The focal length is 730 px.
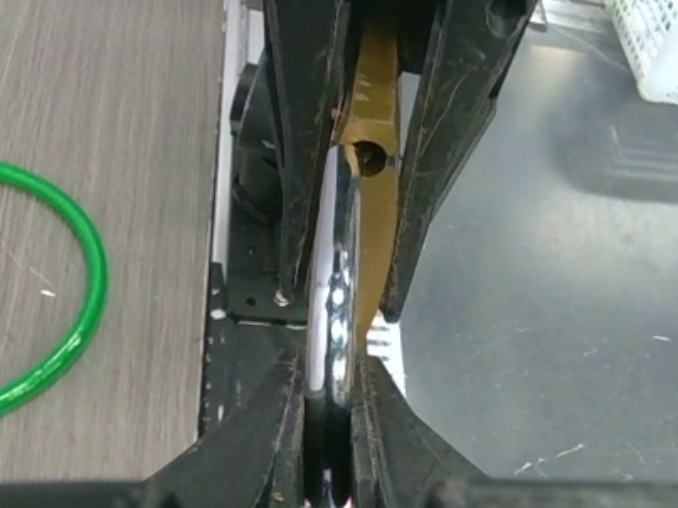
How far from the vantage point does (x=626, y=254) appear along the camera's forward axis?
585 mm

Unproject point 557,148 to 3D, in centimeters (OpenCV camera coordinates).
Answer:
(18.9, -9.0, 62.9)

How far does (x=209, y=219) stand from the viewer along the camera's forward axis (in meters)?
0.504

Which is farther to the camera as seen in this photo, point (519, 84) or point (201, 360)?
point (519, 84)

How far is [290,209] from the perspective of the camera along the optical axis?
0.175m

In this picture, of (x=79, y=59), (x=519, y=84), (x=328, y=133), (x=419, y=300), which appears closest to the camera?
(x=328, y=133)

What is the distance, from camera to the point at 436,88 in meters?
0.162

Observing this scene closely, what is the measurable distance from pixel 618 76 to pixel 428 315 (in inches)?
14.17

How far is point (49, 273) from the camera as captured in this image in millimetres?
452

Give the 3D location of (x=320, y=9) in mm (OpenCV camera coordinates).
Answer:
(-4, -52, 157)

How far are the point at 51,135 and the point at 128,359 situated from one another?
17.7 centimetres

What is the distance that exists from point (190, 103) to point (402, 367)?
0.255m

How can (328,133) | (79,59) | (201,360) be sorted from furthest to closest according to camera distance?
(79,59), (201,360), (328,133)

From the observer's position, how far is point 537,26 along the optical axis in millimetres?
712

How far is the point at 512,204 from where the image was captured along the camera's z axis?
0.580m

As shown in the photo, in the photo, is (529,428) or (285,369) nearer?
(285,369)

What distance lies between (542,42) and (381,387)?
0.655 meters

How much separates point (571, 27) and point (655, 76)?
0.101 m

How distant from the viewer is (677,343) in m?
0.550

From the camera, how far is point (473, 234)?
1.820 feet

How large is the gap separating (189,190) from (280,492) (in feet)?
1.467

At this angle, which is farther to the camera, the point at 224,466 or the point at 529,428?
the point at 529,428

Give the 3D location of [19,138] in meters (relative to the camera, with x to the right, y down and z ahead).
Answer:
(-0.218, -0.078, 0.497)
